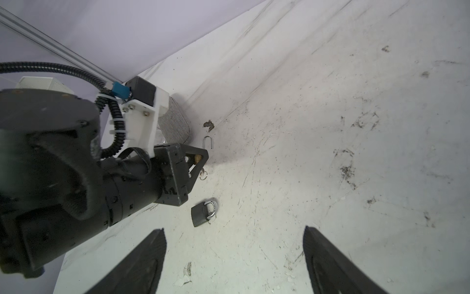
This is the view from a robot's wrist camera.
Is the padlock within a radius of 400 millimetres around the gripper fingertips? Answer: Yes.
